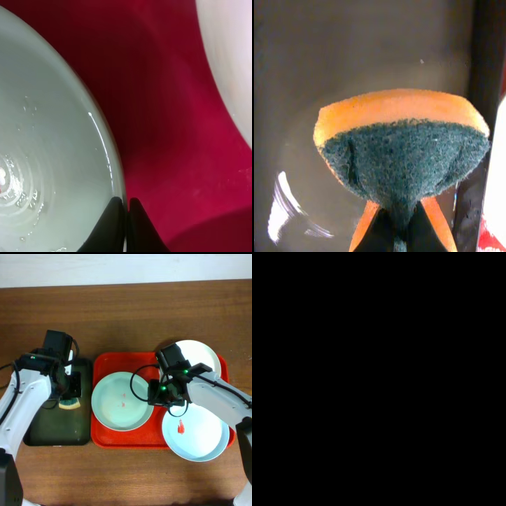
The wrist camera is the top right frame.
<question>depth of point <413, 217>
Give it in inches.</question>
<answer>It's roughly 2.8 in from the lens.</answer>
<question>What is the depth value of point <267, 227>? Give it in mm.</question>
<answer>About 203 mm from the camera.</answer>
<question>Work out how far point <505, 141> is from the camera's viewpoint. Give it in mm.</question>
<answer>It's about 167 mm away.</answer>
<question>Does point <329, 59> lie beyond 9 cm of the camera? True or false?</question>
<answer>True.</answer>
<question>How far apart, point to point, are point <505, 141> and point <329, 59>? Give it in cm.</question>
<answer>Straight line: 14.5 cm.</answer>
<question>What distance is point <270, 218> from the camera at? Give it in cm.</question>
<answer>20.1 cm.</answer>
